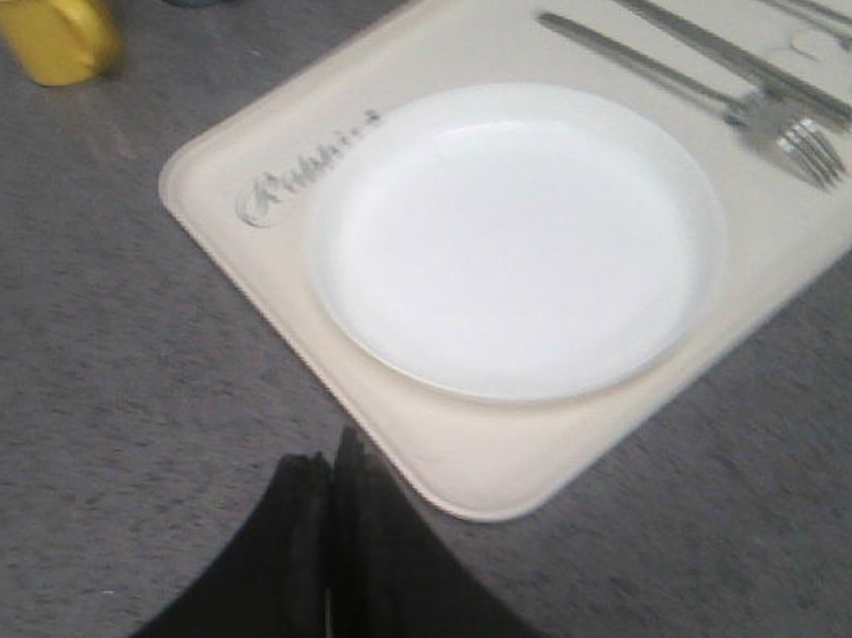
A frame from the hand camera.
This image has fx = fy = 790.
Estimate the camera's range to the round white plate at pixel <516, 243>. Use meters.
0.380 m
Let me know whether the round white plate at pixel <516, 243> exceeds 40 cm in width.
No
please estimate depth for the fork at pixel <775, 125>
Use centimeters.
39.7 cm
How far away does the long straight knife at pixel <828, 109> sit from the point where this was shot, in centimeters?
39.5 cm
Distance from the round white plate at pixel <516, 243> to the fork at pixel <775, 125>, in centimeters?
14.5 cm
